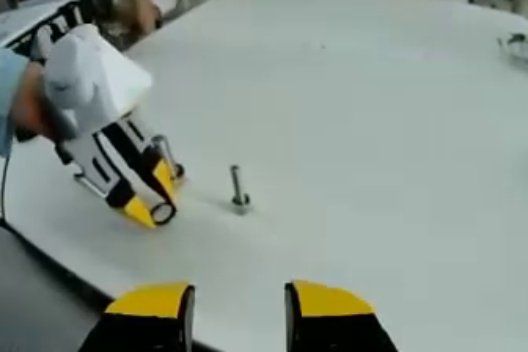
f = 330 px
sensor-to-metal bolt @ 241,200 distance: 342 mm.
